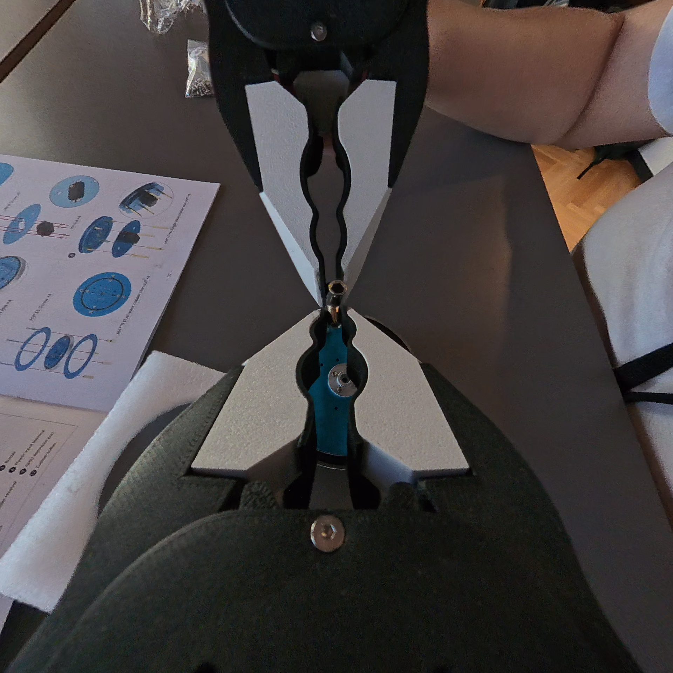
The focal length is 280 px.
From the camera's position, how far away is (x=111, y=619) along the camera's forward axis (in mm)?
41

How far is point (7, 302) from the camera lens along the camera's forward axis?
8.04 inches

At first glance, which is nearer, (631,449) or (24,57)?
(631,449)

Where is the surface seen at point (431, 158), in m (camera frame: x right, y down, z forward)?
(0.097, -0.182, 0.289)

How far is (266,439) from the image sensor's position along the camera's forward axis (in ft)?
0.233

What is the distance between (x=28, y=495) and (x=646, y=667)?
325mm

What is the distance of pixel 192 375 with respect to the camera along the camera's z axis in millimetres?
172

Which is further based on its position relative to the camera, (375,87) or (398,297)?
(398,297)

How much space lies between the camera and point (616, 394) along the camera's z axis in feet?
0.645

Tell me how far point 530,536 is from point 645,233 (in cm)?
27.1

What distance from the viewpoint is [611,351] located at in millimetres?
214

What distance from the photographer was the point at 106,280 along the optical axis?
21.6 cm

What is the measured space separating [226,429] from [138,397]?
0.122 metres

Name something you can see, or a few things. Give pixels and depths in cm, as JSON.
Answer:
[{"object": "disc", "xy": [329, 419], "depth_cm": 15.7}, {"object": "small silver screw", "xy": [335, 295], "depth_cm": 14.1}]

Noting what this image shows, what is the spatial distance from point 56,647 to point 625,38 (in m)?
0.428

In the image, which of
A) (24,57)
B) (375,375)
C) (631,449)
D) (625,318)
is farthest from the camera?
(24,57)

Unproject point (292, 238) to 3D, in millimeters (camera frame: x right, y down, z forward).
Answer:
(-22, -49, 142)

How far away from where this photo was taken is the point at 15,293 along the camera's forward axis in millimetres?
207
